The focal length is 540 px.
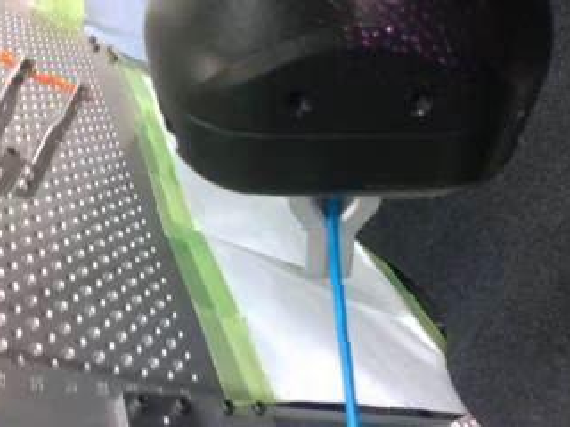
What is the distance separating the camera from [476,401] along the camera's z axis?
1.994 ft

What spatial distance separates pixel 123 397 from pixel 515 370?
1.449 feet

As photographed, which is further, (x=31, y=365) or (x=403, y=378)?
(x=403, y=378)

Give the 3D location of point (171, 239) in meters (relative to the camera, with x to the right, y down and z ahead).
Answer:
(-0.108, 0.025, 0.518)

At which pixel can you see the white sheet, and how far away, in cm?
[298, 335], 52.3 cm

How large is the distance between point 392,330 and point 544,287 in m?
0.195

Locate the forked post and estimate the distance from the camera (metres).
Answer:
(13, 152), 0.245 metres

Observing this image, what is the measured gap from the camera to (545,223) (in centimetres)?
65.0

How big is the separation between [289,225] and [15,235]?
0.430m

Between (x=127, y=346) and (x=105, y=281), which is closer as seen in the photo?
(x=127, y=346)

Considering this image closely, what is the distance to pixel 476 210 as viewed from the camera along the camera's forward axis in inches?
31.37

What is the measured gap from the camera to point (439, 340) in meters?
0.761

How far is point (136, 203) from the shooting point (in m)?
0.531

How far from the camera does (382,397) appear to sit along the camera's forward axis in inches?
20.65

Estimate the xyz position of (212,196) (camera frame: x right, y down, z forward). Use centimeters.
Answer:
(-8.9, -2.1, 66.8)

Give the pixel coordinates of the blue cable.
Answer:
(341, 328)

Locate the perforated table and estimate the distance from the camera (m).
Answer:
(84, 267), 0.407 m

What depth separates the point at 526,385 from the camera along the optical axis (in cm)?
57.5

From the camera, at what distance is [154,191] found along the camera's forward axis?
1.880ft

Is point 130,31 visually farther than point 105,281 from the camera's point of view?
Yes

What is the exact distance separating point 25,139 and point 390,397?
1.400ft
